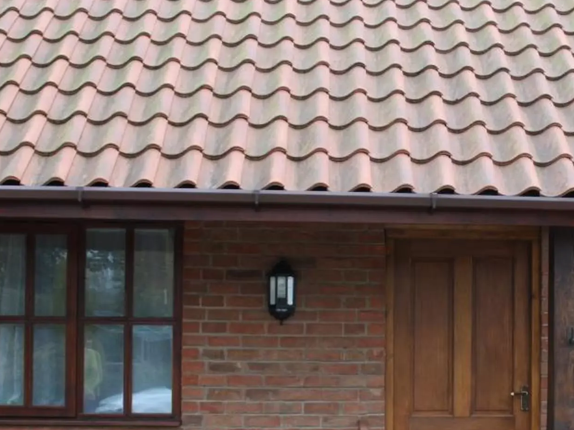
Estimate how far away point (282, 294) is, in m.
6.227
